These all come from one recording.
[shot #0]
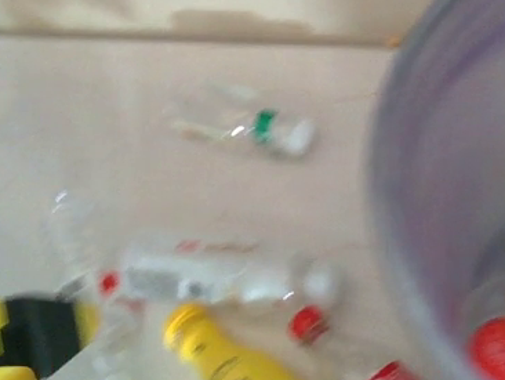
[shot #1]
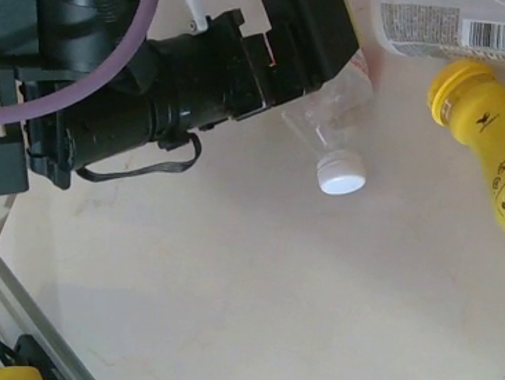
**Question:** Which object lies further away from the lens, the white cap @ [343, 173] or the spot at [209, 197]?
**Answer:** The spot at [209, 197] is deeper.

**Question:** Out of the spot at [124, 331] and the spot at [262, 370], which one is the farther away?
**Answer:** The spot at [124, 331] is further away.

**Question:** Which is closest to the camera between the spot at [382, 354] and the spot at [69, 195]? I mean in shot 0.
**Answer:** The spot at [382, 354] is closer.

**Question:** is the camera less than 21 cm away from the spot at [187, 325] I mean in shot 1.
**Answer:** no

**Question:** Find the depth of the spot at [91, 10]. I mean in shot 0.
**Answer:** About 75.5 cm from the camera.

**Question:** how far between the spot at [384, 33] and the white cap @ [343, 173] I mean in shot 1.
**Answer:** roughly 9.4 cm

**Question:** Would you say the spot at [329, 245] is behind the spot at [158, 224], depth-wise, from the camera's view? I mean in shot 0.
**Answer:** no

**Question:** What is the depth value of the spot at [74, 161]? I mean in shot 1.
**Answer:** It's about 29.1 cm away.

